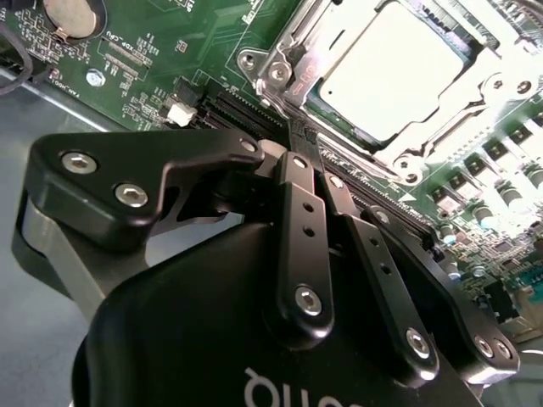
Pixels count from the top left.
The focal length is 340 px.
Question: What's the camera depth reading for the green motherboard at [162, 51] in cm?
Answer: Approximately 14.0 cm.

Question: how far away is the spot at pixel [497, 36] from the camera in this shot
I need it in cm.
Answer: Approximately 12.1 cm.

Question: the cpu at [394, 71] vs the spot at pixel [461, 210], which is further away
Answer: The spot at pixel [461, 210].

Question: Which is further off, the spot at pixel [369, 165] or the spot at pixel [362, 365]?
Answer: The spot at pixel [369, 165].

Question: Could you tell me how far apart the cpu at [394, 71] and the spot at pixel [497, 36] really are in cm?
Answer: Approximately 3.8 cm.

